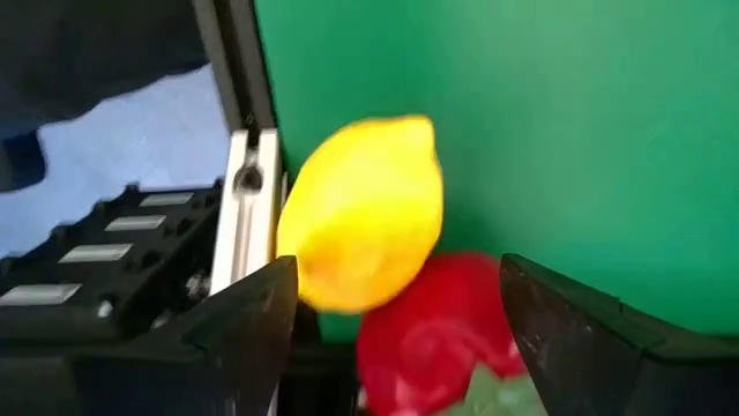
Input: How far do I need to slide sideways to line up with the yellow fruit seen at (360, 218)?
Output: left: 1.3 centimeters
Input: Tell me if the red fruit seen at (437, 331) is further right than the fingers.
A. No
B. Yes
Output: B.
